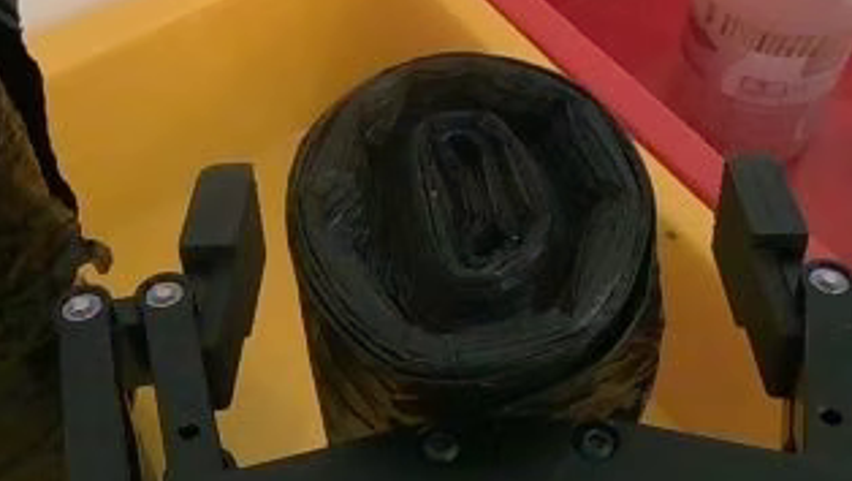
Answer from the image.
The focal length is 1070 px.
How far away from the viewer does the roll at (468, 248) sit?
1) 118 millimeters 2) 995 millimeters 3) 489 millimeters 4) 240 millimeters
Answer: 1
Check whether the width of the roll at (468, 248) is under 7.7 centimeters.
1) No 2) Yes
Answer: 2
